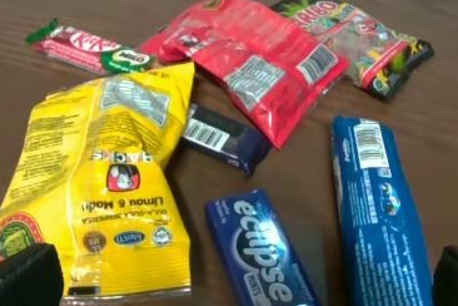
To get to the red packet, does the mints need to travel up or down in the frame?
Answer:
up
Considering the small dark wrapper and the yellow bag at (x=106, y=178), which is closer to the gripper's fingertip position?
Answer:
yellow bag
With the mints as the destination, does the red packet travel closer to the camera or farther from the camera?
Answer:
closer
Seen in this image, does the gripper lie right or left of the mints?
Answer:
left
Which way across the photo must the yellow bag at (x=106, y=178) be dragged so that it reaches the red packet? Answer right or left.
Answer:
right
